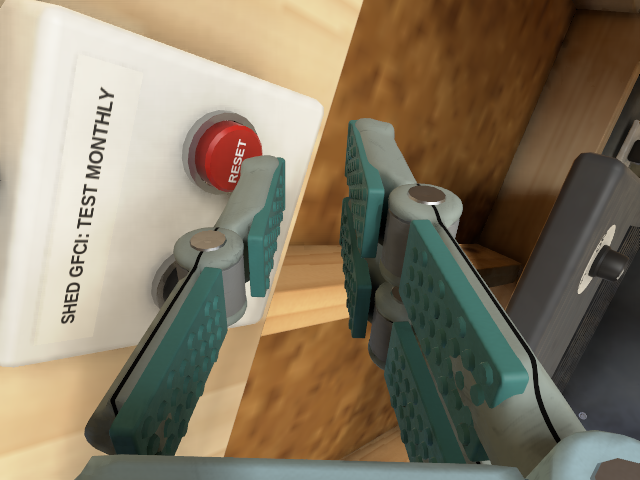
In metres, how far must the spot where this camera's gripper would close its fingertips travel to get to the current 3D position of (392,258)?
0.043

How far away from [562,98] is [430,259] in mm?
791

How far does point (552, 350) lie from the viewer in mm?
474

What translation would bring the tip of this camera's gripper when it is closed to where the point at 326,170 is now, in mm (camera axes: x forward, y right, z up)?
(317, 8, 61)

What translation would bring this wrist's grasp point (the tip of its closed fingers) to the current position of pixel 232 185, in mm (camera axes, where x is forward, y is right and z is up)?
(27, -29, 11)

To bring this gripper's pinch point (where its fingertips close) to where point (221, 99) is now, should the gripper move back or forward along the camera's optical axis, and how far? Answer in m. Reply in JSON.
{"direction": "forward", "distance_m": 0.022}

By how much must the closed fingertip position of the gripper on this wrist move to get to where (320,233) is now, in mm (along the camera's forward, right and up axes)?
(351, 2, -2)

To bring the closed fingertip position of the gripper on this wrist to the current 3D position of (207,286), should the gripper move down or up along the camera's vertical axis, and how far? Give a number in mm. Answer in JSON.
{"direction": "down", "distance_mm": 18}

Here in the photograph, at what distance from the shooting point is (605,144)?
715 mm

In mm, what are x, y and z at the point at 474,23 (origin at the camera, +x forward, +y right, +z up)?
(528, 184, 258)

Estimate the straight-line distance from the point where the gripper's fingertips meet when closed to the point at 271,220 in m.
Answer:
0.023

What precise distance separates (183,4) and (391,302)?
148 mm

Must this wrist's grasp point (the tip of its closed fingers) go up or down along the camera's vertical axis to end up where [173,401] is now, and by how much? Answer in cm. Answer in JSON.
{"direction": "down", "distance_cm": 3.4}

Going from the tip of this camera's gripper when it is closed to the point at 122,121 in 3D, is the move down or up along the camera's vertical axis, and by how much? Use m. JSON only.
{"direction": "up", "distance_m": 0.026}

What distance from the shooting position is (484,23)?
54.3 cm

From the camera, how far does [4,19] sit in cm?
13.0

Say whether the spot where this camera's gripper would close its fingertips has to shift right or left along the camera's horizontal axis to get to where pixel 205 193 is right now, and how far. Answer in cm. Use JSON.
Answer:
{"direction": "left", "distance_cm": 4.0}

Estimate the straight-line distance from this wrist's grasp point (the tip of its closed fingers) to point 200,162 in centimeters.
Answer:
4.6

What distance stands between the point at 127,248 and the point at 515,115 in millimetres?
713

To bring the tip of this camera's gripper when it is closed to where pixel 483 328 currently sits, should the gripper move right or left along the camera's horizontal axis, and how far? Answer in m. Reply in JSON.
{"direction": "right", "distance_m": 0.024}
